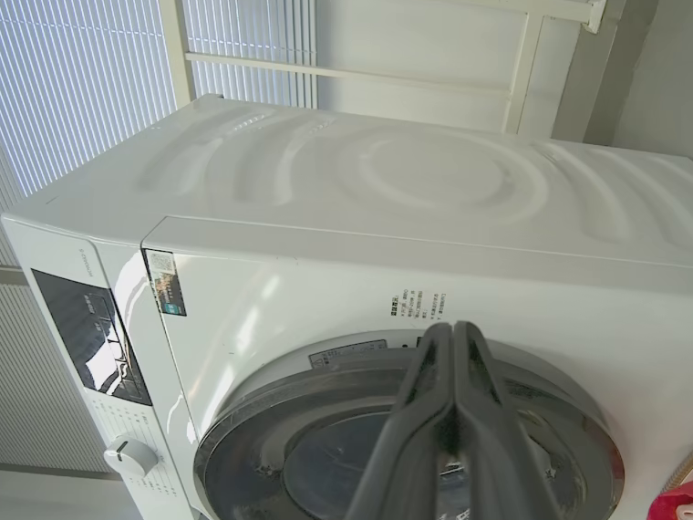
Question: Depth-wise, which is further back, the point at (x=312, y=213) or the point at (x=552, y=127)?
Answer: the point at (x=552, y=127)

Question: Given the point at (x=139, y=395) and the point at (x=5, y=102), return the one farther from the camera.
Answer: the point at (x=5, y=102)

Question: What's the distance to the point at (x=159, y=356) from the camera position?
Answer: 47.3 cm

